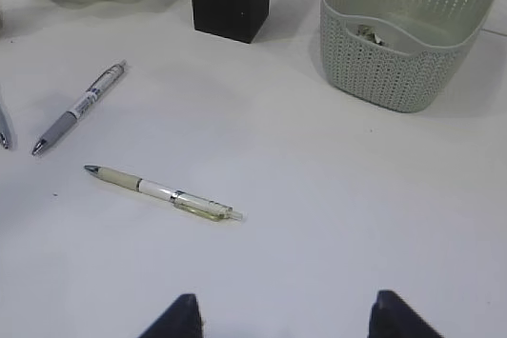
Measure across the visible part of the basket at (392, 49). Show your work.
True size ≈ 14.1 cm
Edge pixels: (322, 54), (465, 54)
Size in the image = 465 - 322 = 143 px
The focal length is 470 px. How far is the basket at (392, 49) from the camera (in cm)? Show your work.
Distance = focal length * true size / size in the image = 470 * 14.1 / 143 = 46.3 cm
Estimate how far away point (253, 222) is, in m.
0.403
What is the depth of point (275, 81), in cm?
51.9
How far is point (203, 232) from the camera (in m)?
0.393
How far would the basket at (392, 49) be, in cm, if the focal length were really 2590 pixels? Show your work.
Distance = focal length * true size / size in the image = 2590 * 14.1 / 143 = 255.4 cm
